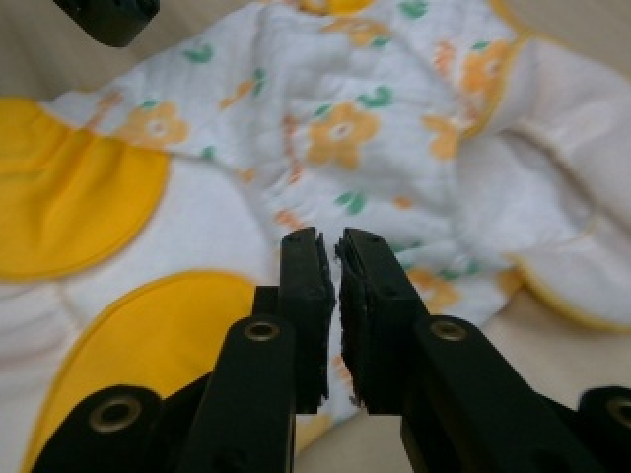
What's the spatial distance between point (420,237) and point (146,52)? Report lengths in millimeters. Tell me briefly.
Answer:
Close to 170 mm.
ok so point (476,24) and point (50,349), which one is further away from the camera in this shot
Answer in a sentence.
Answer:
I'd go with point (476,24).
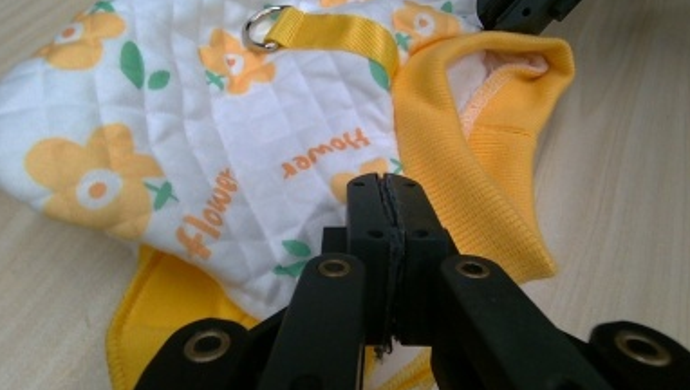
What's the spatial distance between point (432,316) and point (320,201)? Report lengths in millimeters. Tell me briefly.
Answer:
Close to 41 mm.
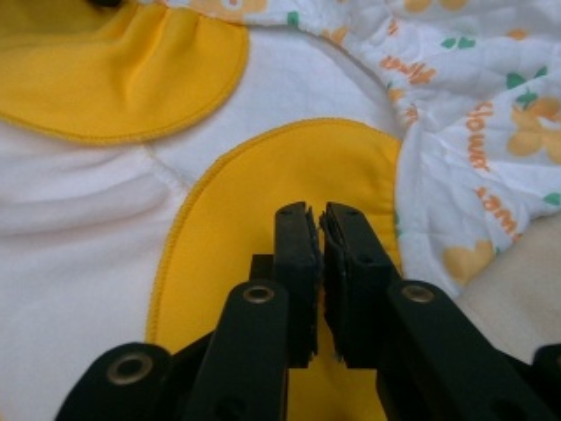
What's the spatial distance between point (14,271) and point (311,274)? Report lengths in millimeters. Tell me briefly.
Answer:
Close to 105 mm.
